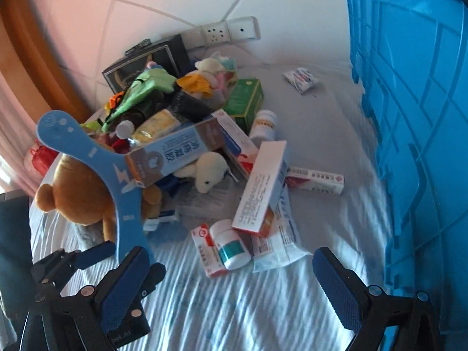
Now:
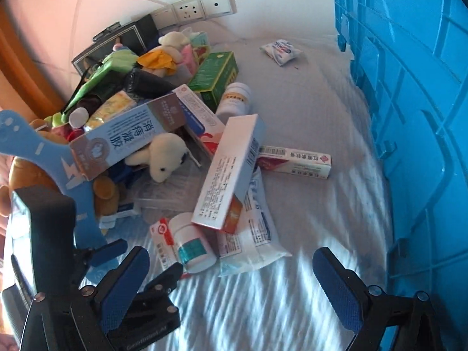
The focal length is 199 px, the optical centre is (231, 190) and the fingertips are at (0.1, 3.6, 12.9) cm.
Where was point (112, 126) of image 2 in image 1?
[166, 142]
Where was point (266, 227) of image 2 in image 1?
[293, 232]
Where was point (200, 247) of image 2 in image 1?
[238, 247]
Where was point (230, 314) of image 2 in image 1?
[260, 305]
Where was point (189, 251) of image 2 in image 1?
[229, 250]
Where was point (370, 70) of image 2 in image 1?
[376, 108]
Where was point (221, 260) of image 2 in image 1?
[254, 258]
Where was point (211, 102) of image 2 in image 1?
[244, 126]
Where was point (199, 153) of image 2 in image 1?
[235, 170]
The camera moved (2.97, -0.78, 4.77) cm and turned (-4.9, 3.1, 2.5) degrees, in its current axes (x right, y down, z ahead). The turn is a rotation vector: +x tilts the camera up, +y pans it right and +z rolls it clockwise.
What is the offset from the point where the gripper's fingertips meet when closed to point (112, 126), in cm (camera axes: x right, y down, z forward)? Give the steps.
Match in image 1: (166, 142)
Lens distortion: too large to triangulate
Depth ≈ 17.5 cm
Right of the camera ≈ -12.5 cm
Down from the camera ≈ -6.7 cm
Offset = (right, down, depth) - fingertips = (-12.5, -6.7, 17.5) - (0.1, 3.6, 12.9) = (-12.6, -10.3, 4.6) cm
Between the fingers? no
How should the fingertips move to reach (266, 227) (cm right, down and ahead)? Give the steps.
Match in image 1: (293, 232)
Lens distortion: too large to triangulate
Depth ≈ 19.1 cm
Right of the camera ≈ 3.5 cm
Down from the camera ≈ 3.7 cm
Offset = (right, down, depth) - fingertips = (3.5, 3.7, 19.1) - (0.1, 3.6, 12.9) = (3.4, 0.1, 6.2) cm
Between the fingers? no
